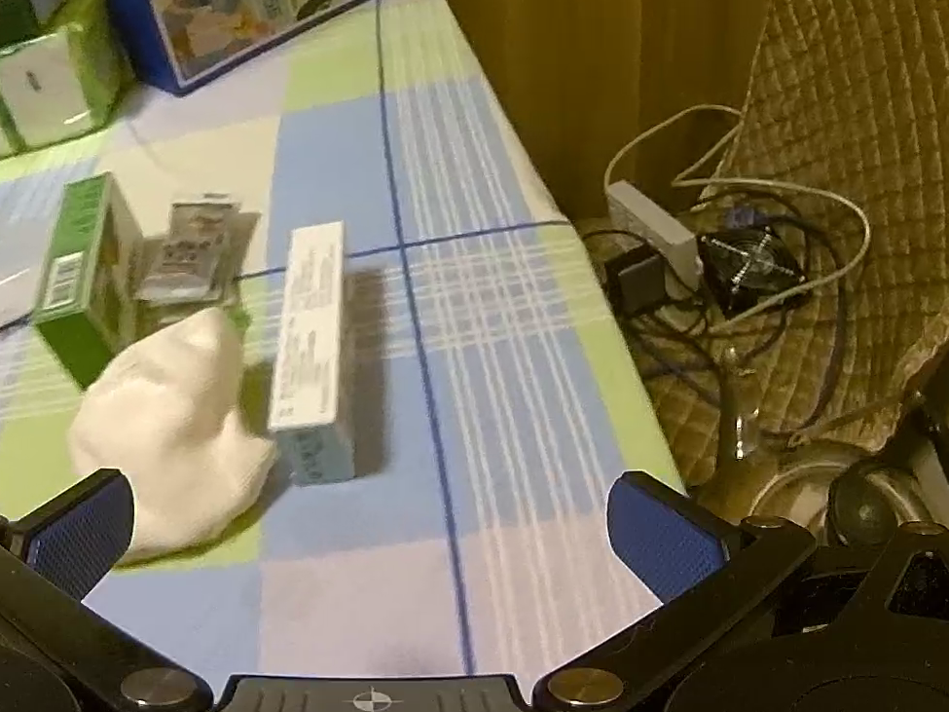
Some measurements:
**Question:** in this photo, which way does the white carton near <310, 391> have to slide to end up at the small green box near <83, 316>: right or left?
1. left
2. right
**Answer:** 1

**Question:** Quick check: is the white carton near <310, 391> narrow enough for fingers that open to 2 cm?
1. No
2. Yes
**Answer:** 1

